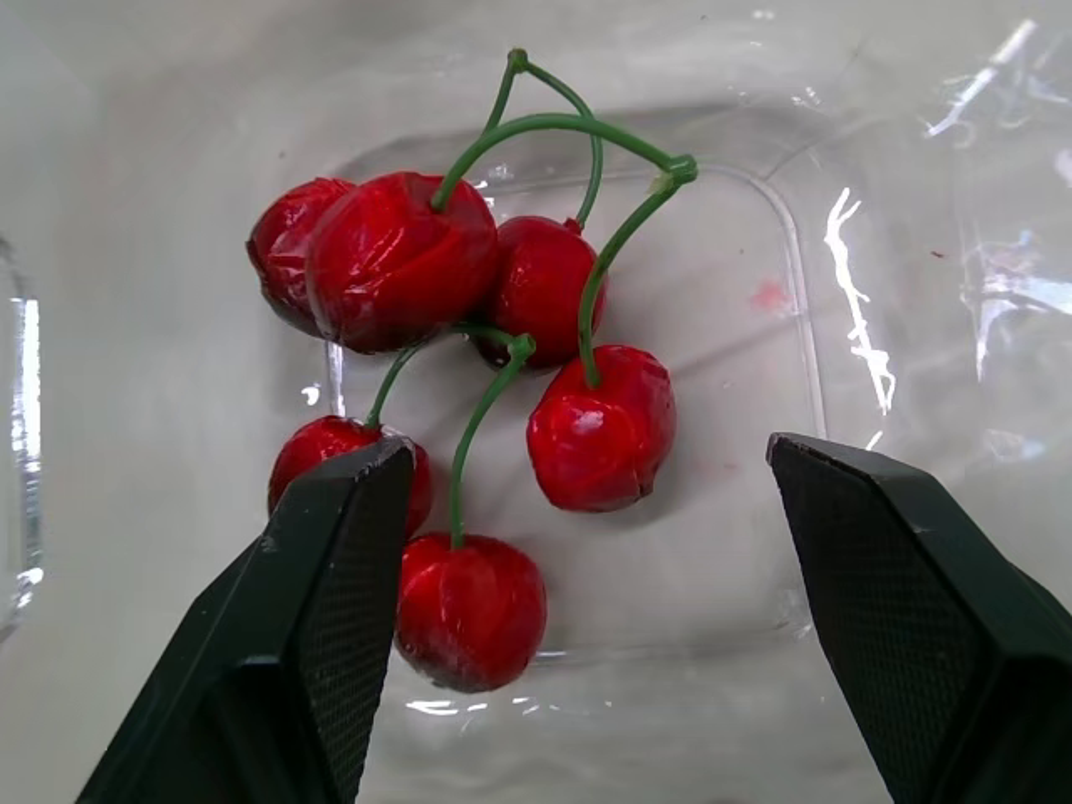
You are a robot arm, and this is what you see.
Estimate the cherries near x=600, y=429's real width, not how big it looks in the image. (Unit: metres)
0.026 m

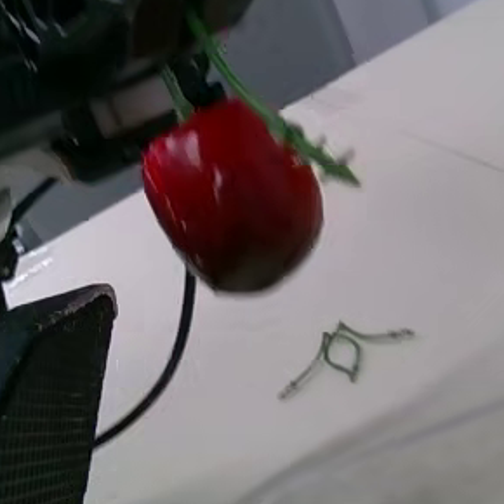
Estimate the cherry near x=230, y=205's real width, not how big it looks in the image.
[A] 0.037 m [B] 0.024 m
B

